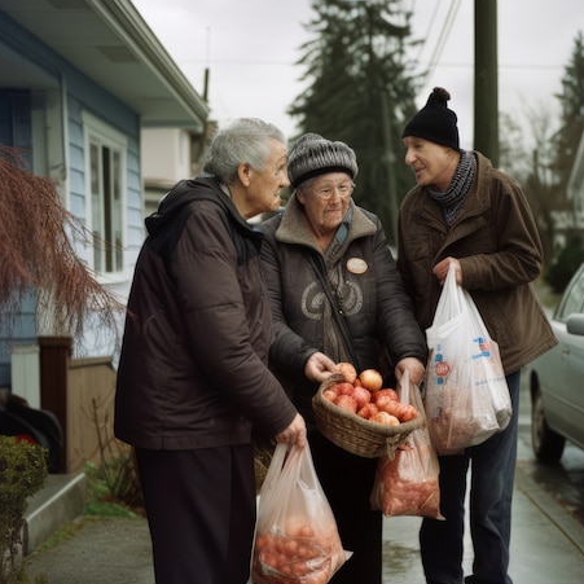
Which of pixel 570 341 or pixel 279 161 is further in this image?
pixel 570 341

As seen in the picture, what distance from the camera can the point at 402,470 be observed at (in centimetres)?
390

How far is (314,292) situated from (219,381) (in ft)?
2.67

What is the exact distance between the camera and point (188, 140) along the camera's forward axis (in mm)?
41911

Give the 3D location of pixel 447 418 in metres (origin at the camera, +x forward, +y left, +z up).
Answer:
(4.02, -0.61, -0.50)

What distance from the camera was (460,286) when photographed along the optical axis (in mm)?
4165

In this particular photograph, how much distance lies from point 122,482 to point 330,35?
43.4 m

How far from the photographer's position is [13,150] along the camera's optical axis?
10.9 ft

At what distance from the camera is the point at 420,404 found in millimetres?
4057

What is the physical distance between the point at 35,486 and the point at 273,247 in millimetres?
1296

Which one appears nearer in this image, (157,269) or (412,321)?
(157,269)

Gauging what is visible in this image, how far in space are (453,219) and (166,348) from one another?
147 centimetres

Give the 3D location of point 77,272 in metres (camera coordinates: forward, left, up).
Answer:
(3.19, 0.66, 0.06)

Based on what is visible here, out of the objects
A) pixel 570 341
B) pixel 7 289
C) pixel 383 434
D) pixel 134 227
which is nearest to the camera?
pixel 7 289

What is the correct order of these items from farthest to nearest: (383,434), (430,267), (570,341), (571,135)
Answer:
(571,135)
(570,341)
(430,267)
(383,434)

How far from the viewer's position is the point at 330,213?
13.1ft

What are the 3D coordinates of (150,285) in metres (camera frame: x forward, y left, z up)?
(3.49, 0.47, 0.02)

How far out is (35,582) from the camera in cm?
350

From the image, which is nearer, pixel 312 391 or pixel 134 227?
pixel 312 391

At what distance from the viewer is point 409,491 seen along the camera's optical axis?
3.89m

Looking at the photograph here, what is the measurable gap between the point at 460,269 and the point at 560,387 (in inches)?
151

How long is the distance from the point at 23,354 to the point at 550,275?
34.1 m

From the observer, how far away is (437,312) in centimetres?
416
